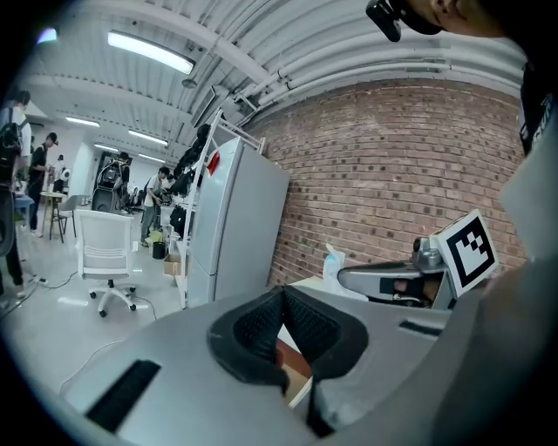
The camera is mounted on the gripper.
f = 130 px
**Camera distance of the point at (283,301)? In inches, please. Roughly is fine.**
4 in

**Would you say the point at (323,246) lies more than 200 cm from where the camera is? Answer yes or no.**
no

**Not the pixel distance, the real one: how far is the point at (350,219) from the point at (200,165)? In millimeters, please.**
1281 mm

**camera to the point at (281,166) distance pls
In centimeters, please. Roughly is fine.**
130 cm

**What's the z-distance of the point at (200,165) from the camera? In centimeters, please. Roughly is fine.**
100 cm

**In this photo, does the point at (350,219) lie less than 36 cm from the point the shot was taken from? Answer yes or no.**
no

